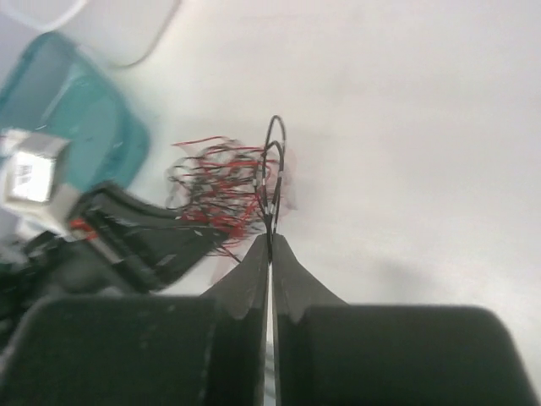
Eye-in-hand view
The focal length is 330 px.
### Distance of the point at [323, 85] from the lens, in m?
0.438 m

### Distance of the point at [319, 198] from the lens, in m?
0.409 m

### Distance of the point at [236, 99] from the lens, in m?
0.494 m

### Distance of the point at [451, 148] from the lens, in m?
0.358 m

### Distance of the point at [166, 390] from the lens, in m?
0.029 m

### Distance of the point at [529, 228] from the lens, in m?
0.316 m

